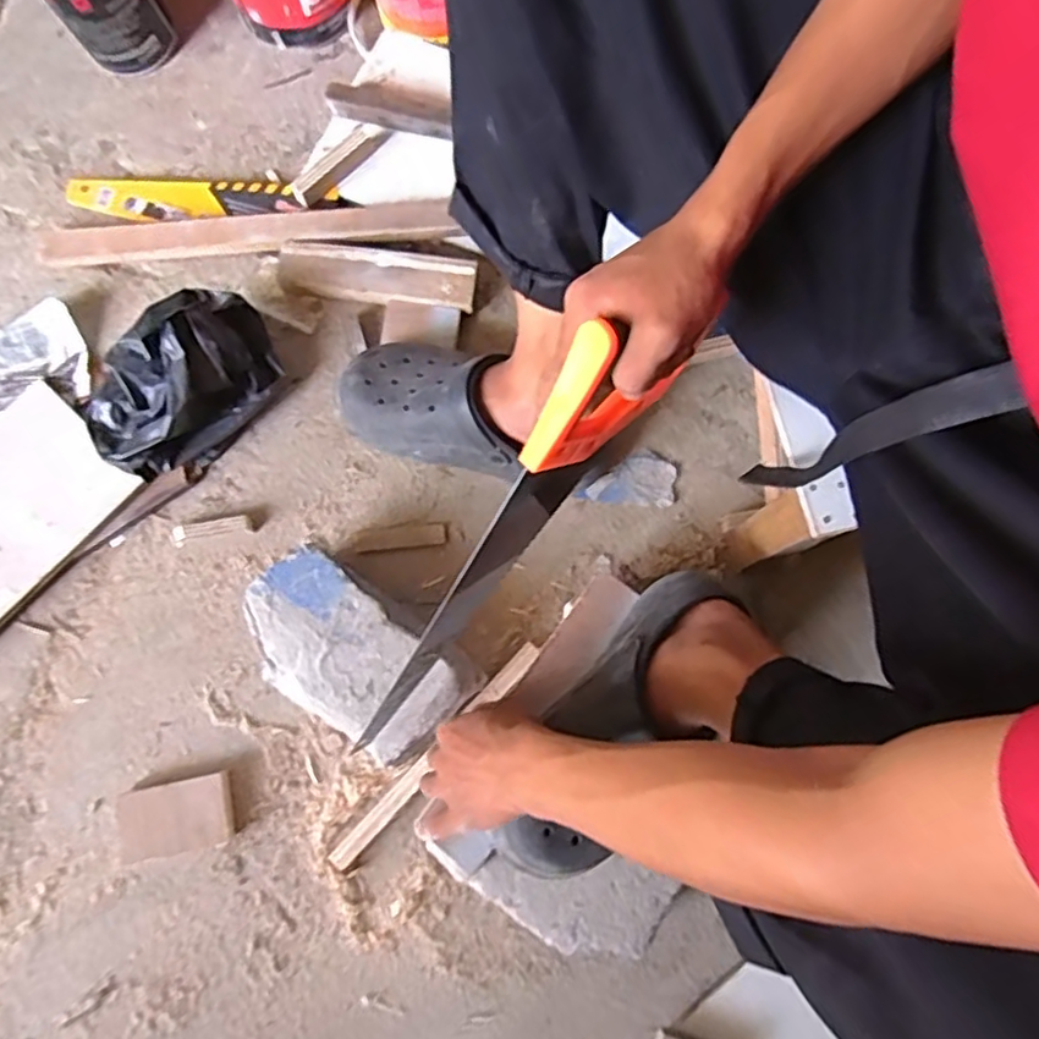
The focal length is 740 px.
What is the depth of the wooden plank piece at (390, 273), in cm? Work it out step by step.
Opposite edges: (279, 267), (476, 285)
Real span ≈ 21.3 cm
Span in the image = sqrt((476 - 279)^2 + (285 - 267)^2) = 198 px
Depth = focal length * real span / span in the image = 740 * 21.3 / 198 = 79.6 cm
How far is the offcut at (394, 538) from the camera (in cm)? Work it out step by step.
Opposite edges: (350, 546), (448, 535)
Real span ≈ 9.9 cm
Span in the image = sqrt((448 - 350)^2 + (546 - 535)^2) = 99 px
Depth = focal length * real span / span in the image = 740 * 9.9 / 99 = 74.0 cm
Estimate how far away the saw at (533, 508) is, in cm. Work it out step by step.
Opposite edges: (676, 371), (358, 751)
Real span ≈ 36.2 cm
Span in the image = sqrt((676 - 358)^2 + (751 - 371)^2) = 496 px
Depth = focal length * real span / span in the image = 740 * 36.2 / 496 = 54.0 cm
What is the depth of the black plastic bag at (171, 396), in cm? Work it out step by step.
Opposite edges: (256, 309), (107, 461)
Real span ≈ 21.1 cm
Span in the image = sqrt((256 - 107)^2 + (461 - 309)^2) = 213 px
Depth = focal length * real span / span in the image = 740 * 21.1 / 213 = 73.3 cm
